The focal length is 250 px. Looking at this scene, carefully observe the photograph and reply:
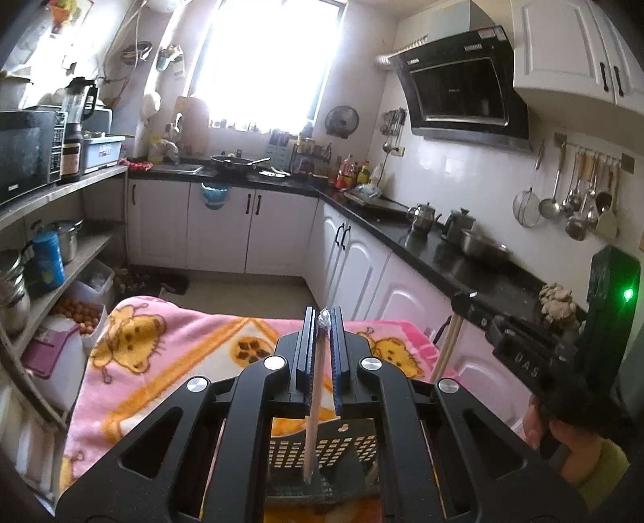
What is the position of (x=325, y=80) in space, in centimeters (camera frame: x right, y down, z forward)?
(3.6, -149.1, 172.1)

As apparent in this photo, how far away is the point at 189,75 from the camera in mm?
1373

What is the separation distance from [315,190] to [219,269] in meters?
0.83

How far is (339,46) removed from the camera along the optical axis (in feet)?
5.25

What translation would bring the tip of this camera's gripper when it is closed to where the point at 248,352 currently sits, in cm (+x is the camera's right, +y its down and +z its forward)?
(-14.8, 15.9, 33.0)

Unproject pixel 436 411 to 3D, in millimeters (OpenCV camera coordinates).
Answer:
(36, 48, 60)

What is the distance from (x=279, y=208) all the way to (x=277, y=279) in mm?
534

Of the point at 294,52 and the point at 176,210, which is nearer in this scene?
the point at 176,210

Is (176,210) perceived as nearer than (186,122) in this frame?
Yes

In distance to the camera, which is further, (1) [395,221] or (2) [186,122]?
(2) [186,122]

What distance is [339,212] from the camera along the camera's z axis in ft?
4.36

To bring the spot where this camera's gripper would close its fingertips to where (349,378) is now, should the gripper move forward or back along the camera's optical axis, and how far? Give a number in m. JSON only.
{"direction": "back", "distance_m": 0.054}

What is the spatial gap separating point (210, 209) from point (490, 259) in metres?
1.48

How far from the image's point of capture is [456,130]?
1097 mm

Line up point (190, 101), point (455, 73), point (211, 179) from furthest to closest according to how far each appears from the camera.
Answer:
point (190, 101) > point (211, 179) > point (455, 73)

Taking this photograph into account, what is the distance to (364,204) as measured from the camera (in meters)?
1.20

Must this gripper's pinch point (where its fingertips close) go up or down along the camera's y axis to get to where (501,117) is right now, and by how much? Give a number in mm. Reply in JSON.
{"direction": "up", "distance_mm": 674}

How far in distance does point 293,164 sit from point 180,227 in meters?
1.01

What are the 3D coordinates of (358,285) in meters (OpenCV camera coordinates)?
(0.165, 0.130, 1.110)

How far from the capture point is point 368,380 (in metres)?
0.07

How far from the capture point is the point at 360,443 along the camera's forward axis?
23.9 centimetres

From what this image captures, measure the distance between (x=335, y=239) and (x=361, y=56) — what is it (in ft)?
5.84

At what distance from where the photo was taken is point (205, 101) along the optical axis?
4.913ft

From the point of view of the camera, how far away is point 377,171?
1.75m

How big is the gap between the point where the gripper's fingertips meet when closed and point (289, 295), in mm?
1533

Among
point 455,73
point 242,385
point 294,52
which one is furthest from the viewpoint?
point 294,52

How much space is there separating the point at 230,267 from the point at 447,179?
1.49 meters
